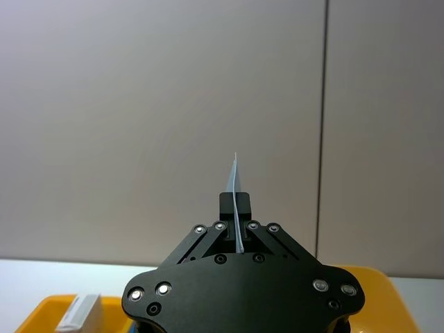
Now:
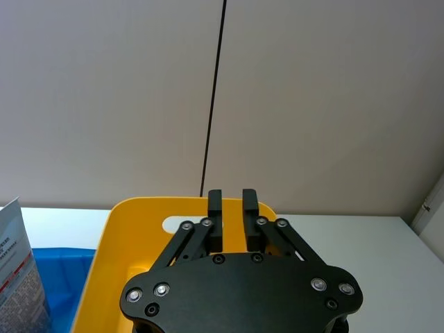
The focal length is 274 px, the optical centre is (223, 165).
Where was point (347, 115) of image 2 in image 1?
out of view
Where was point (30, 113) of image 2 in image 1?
[183, 210]
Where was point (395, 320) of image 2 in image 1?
out of view
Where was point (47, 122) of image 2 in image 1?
[193, 215]
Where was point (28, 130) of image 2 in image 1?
[181, 222]
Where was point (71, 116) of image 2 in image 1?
[209, 210]
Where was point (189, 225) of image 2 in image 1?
on the gripper
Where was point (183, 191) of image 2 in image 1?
hidden
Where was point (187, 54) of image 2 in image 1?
[291, 158]
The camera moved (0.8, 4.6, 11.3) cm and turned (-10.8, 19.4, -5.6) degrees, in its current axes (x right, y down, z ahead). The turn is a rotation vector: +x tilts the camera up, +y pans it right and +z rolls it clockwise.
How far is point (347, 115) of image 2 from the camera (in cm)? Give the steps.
Same point in image 1: out of view, so can't triangulate
Depth by eye ~ 41.4 cm
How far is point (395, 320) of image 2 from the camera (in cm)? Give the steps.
Same point in image 1: out of view, so can't triangulate
Depth by eye ~ 36.2 cm
